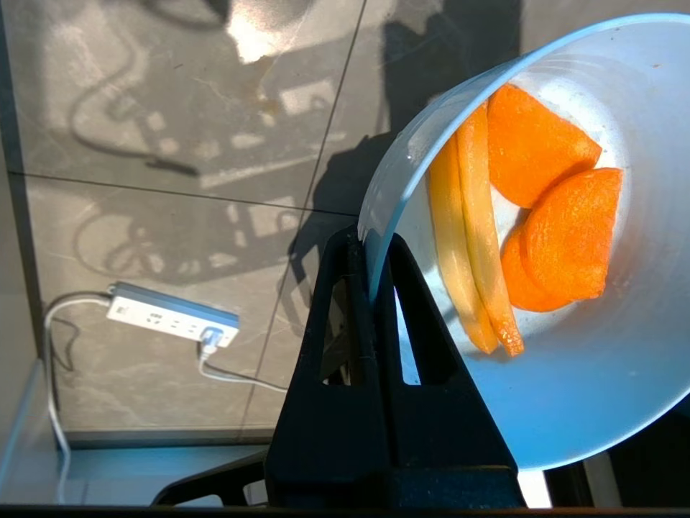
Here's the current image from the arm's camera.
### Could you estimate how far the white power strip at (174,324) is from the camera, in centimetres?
Approximately 77.1 cm.

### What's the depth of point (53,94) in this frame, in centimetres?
Approximately 53.1 cm.

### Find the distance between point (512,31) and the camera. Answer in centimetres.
The depth is 60.4 cm.

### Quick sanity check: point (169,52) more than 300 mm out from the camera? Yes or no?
yes

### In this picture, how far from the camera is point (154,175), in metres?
Depth: 0.624 m.

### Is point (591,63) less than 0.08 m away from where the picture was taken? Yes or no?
no

